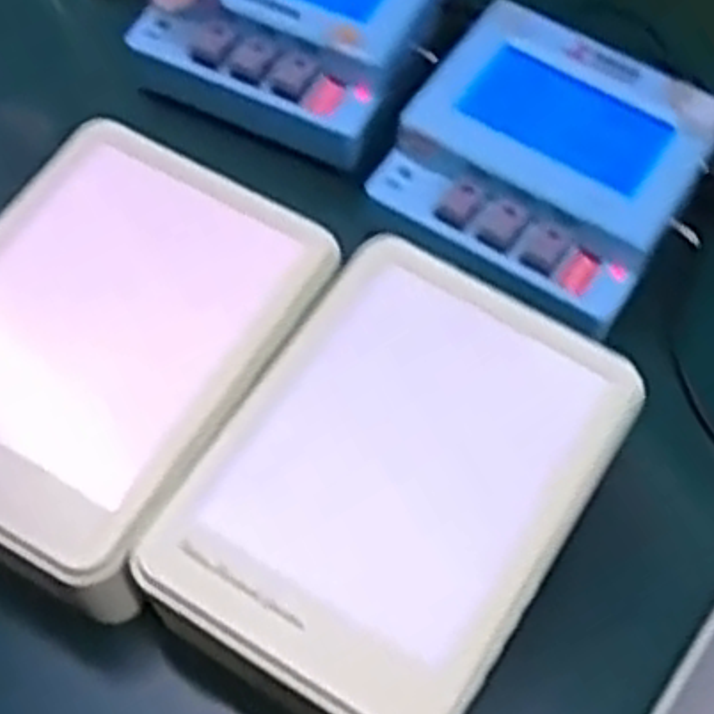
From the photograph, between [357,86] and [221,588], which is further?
[357,86]

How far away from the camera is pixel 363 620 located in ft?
1.062

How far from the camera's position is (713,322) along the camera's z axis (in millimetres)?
425

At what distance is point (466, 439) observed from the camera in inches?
13.97

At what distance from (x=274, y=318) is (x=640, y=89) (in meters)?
0.168

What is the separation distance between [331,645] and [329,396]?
7.7cm

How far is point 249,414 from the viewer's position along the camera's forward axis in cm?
35.9

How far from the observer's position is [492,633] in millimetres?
324

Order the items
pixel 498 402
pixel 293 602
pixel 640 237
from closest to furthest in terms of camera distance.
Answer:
pixel 293 602
pixel 498 402
pixel 640 237

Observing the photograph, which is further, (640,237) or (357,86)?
(357,86)

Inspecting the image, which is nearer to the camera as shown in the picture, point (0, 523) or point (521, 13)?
point (0, 523)

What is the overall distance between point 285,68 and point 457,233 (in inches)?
3.87

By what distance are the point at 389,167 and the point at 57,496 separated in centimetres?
17.2

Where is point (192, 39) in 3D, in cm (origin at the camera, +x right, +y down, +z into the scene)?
(-6.4, -12.4, 45.5)

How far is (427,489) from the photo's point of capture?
0.346 meters

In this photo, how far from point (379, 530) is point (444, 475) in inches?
1.05

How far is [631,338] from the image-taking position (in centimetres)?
41.5

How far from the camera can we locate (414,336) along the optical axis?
1.218ft

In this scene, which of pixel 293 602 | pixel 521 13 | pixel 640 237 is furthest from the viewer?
pixel 521 13

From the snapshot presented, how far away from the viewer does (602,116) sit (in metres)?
0.425

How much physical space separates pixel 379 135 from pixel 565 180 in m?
0.077

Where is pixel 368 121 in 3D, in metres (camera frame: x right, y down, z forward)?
(0.005, -0.090, 0.445)

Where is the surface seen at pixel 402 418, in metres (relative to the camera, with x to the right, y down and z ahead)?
(0.014, 0.019, 0.357)
